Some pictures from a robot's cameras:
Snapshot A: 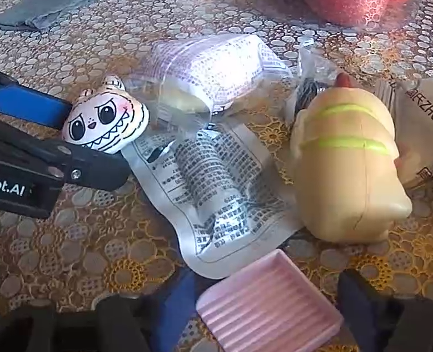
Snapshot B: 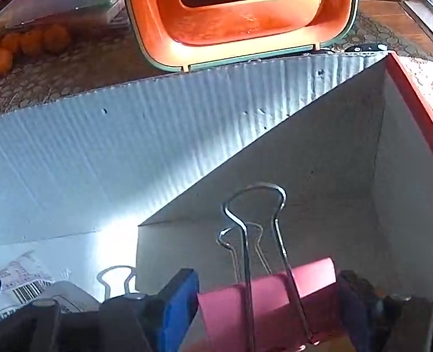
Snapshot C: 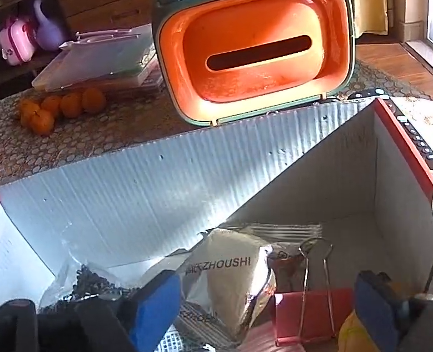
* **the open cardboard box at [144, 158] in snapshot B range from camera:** 23 cm.
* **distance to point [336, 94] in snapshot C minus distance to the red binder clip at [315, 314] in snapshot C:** 19 cm.
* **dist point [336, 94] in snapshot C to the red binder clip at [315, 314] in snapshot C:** 27 cm.
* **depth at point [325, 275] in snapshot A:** 17 cm.
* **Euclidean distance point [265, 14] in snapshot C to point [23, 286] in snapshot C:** 31 cm.
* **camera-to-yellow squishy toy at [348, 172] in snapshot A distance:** 16 cm.
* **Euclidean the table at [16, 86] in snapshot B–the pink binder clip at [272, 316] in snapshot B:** 41 cm.
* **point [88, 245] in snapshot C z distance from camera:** 31 cm.
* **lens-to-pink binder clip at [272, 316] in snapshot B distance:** 13 cm.
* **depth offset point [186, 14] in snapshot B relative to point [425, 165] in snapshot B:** 16 cm.
